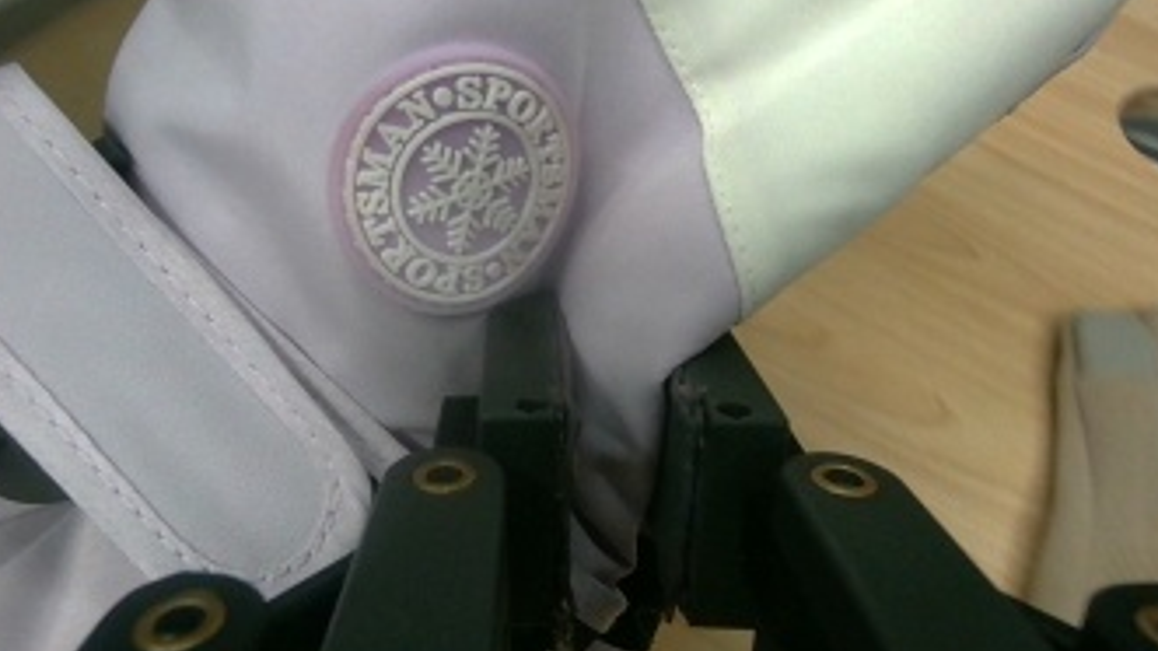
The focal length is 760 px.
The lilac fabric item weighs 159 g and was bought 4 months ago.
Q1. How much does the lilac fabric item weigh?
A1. The lilac fabric item weighs 159 g.

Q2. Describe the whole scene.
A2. Two black gripper jaws with brass-coloured fittings hold a pale lilac fabric item with a round snowflake badge and a stitched flap on the left. Behind it is a light wood-grain surface, with a blurry beige-grey object at the right edge.

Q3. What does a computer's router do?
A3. A router passes data between networks, such as a home network and the internet.

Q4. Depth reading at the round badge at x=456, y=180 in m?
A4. 0.08 meters

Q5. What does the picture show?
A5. A black robot gripper is pinching pale lilac and whitish fabric that carries a round badge, above a wooden surface.

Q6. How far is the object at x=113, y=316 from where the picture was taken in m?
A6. 0.08 meters

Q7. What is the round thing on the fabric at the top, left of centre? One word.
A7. Badge

